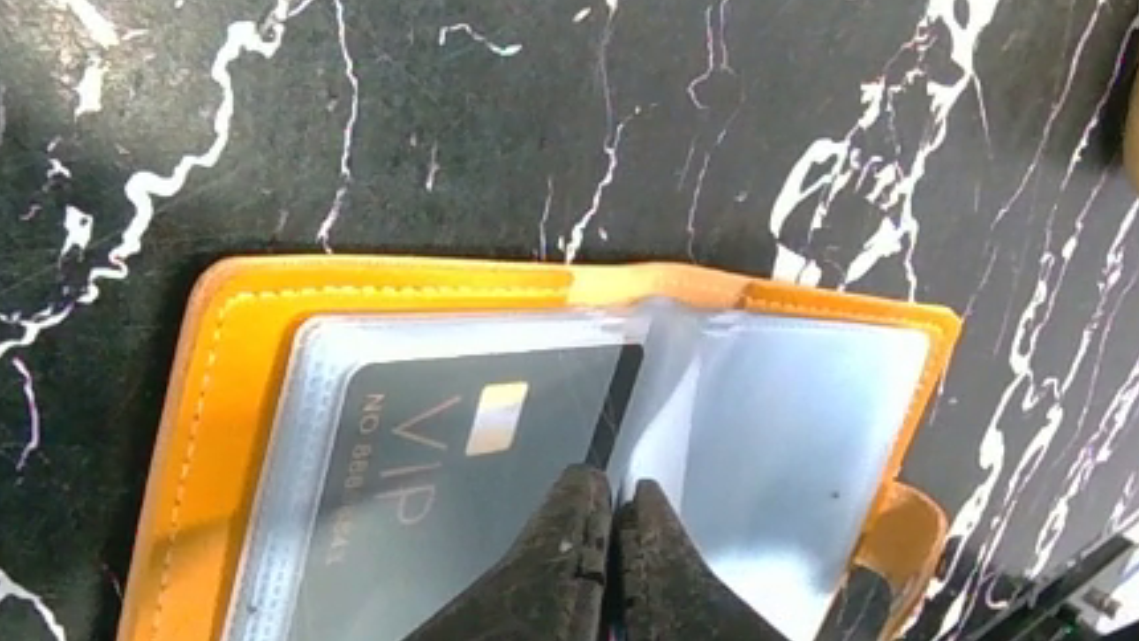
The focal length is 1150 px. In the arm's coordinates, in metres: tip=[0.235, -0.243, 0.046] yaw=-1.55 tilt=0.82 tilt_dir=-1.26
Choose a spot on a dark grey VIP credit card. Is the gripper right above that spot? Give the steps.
Dark grey VIP credit card: at (464, 430)
Where the gripper would land: (495, 405)
Offset right in the image ≈ -0.006 m
Offset up in the image ≈ -0.001 m
Image right, in the arm's axes = (cos(yaw), sin(yaw)) = (cos(-1.55), sin(-1.55)) = (0.021, -1.000)
Image up, in the arm's axes = (-sin(yaw), cos(yaw)) = (1.000, 0.021)
Move = offset right * image right + offset up * image up = -0.006 * (0.021, -1.000) + (-0.001) * (1.000, 0.021) = (-0.001, 0.006) m
Target = tip + move = (0.235, -0.243) + (-0.001, 0.006) = (0.234, -0.237) m
Length of the move = sqrt((-0.001)^2 + 0.006^2) = 0.006 m
Lined up (within 0.02 m)? 0.006 < 0.02, so yes
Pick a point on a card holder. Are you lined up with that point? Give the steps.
Card holder: at (396, 390)
Where the gripper would land: (495, 405)
Offset right in the image ≈ -0.015 m
Offset up in the image ≈ 0.011 m
Image right, in the arm's axes = (cos(yaw), sin(yaw)) = (cos(-1.55), sin(-1.55)) = (0.021, -1.000)
Image up, in the arm's axes = (-sin(yaw), cos(yaw)) = (1.000, 0.021)
Move = offset right * image right + offset up * image up = -0.015 * (0.021, -1.000) + 0.011 * (1.000, 0.021) = (0.011, 0.015) m
Target = tip + move = (0.235, -0.243) + (0.011, 0.015) = (0.246, -0.228) m
Length of the move = sqrt(0.011^2 + 0.015^2) = 0.019 m
Lined up (within 0.02 m)? 0.019 < 0.02, so yes
